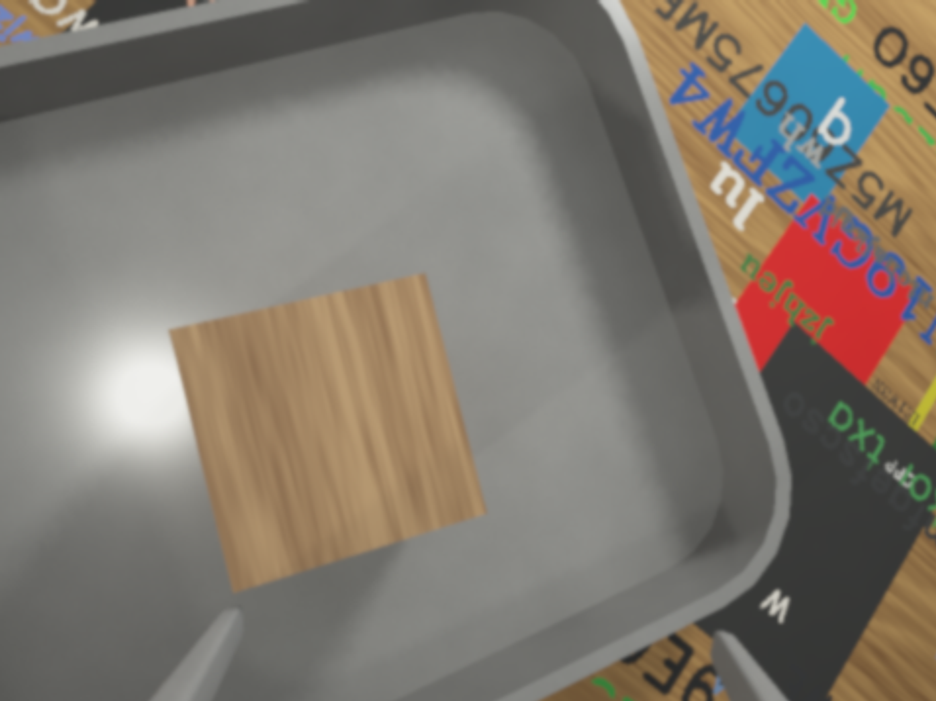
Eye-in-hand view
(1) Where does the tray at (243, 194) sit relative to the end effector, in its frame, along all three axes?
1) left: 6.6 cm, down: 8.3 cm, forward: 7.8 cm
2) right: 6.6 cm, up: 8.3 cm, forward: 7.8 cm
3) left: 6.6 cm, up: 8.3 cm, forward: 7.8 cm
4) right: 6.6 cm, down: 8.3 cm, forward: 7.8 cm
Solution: 3
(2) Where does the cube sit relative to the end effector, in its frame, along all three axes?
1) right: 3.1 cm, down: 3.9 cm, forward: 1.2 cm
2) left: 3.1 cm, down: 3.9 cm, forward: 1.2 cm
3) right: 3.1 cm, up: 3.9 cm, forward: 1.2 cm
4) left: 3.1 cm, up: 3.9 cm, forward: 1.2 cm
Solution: 4
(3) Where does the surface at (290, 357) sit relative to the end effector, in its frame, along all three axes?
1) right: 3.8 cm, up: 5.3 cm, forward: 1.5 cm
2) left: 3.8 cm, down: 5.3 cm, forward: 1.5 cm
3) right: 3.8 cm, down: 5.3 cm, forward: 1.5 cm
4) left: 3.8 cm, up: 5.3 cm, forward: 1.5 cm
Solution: 4
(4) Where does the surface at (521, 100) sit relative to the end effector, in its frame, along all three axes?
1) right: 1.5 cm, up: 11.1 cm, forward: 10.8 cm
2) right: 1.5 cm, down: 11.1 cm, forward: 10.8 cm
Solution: 1
